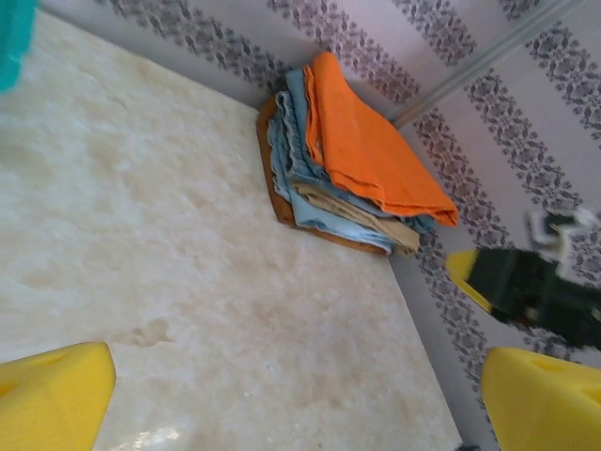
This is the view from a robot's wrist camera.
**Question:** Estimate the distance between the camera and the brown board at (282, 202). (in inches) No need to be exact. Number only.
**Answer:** 24

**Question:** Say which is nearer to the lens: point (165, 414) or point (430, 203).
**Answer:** point (165, 414)

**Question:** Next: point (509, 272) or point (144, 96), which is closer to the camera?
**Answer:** point (509, 272)

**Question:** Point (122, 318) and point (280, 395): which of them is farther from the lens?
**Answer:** point (280, 395)

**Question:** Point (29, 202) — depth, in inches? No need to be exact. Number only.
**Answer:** 14

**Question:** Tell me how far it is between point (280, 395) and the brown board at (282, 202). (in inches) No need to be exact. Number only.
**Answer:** 12

